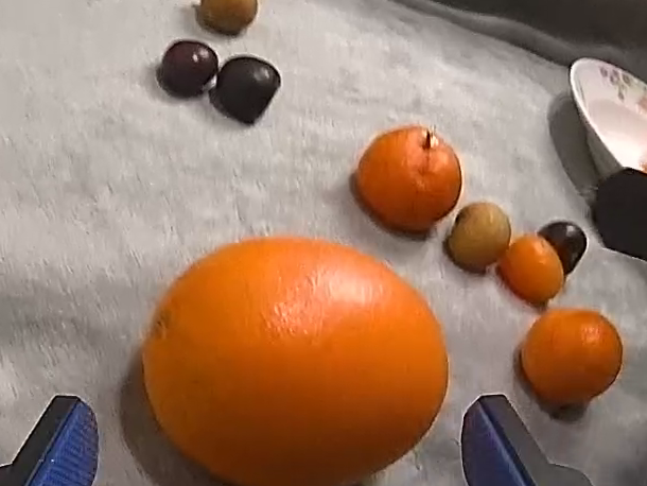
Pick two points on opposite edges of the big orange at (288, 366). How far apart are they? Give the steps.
True size ≈ 7.2 cm
Edge pixels: (141, 366), (449, 366)
Size in pixels = 449 − 141 = 308 px
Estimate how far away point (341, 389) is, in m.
0.13
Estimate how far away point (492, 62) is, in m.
0.39
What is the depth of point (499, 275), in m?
0.26
